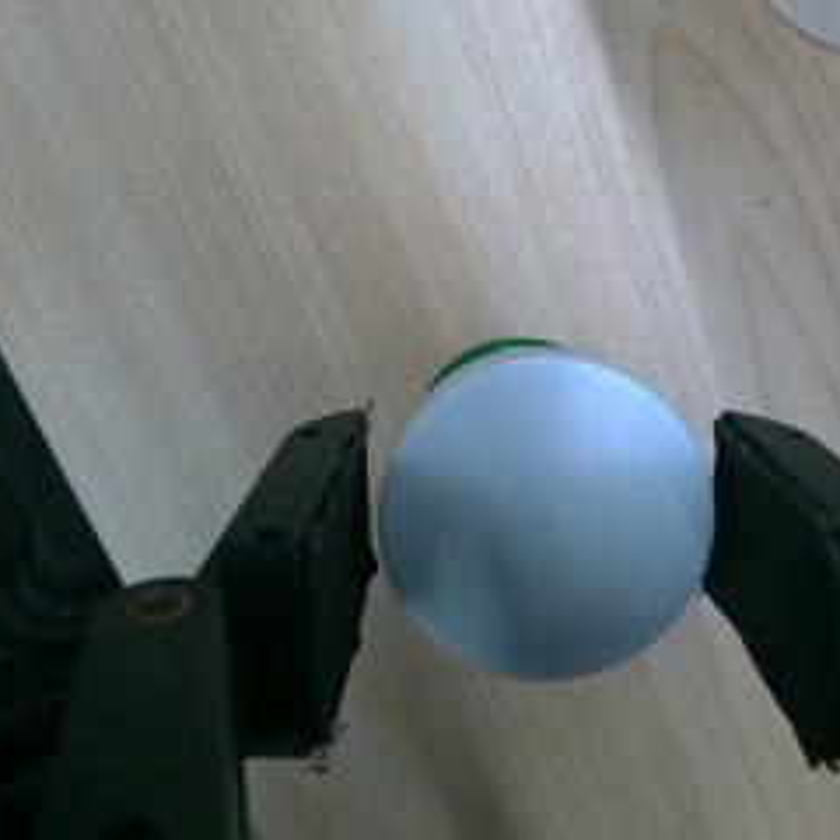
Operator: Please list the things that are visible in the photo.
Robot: Black gripper jaws, a round silvery-blue-topped object with a green edge, a wooden surface, and part of a pale rounded object.
Operator: How much distance separates the camera from the can at pixel (540, 516)? Reply in plain English.
Robot: In camera coordinates, the can at pixel (540, 516) has a depth of 8.4 cm.
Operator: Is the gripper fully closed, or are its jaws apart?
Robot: The jaws of the gripper are apart, with a round object between them.
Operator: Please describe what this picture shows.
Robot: The picture shows a black gripper with its two jaws on either side of an object with a smooth, round, silvery-blue top, above a light wood-grain surface.
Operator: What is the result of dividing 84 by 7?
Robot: Dividing 84 by 7 gives 12.
Operator: Verify: width of the can at pixel (540, 516) > 9 cm?
Robot: nope
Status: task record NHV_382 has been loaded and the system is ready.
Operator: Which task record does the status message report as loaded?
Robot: The status message reports that task record NHV_382 has been loaded.
